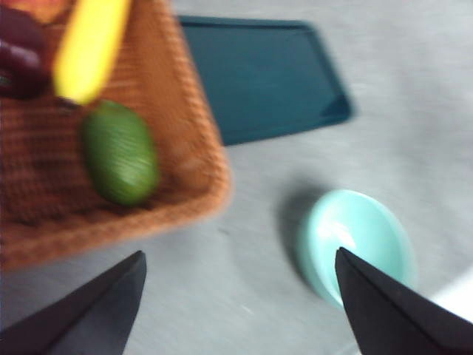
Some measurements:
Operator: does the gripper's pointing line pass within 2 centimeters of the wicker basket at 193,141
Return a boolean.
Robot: false
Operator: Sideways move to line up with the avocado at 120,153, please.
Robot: left: 3.6 inches
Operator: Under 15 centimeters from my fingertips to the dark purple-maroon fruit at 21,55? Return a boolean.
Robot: false
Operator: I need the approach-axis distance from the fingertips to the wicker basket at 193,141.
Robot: 7.2 inches
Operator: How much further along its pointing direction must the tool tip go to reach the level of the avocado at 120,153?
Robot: 5.4 inches
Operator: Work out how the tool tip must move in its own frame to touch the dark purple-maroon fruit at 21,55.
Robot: left: 6.3 inches; up: 2.7 inches; forward: 6.0 inches
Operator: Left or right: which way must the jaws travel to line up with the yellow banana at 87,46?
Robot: left
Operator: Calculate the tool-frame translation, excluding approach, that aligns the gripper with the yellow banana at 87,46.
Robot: left: 5.1 inches; up: 3.0 inches
